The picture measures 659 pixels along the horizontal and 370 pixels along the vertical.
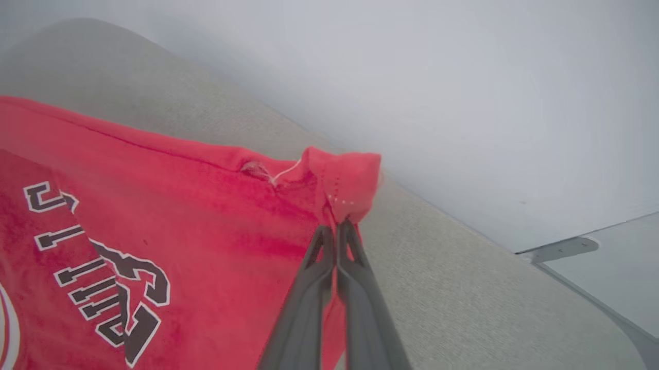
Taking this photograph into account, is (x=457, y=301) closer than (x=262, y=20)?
Yes

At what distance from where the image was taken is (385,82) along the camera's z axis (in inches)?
14.68

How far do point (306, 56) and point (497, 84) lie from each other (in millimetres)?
270

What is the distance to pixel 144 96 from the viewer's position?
13.86 inches

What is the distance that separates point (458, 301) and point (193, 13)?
23.72 inches

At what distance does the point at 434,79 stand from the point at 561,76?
5.23 inches

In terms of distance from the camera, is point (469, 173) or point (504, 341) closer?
point (504, 341)

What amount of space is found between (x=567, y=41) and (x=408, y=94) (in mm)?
179

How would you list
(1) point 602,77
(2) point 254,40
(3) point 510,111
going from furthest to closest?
(2) point 254,40
(3) point 510,111
(1) point 602,77

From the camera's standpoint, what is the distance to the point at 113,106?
0.340 meters

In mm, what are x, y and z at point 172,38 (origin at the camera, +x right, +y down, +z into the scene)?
(-327, -301, 520)

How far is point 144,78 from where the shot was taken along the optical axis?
1.209ft

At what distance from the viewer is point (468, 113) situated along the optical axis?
0.349m

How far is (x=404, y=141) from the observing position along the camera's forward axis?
446mm

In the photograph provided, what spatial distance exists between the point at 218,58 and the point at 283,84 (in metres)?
0.152

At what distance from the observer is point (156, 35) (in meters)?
0.537

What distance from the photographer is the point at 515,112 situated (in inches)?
12.50

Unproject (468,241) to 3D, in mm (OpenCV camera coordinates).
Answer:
(175, 75, 318)

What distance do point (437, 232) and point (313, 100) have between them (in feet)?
1.022

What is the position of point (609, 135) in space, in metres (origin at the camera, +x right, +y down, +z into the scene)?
(0.325, -0.054, 0.280)

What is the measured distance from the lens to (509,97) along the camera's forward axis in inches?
12.05

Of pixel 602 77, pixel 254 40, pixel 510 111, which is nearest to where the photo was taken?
pixel 602 77

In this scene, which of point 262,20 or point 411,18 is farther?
point 262,20
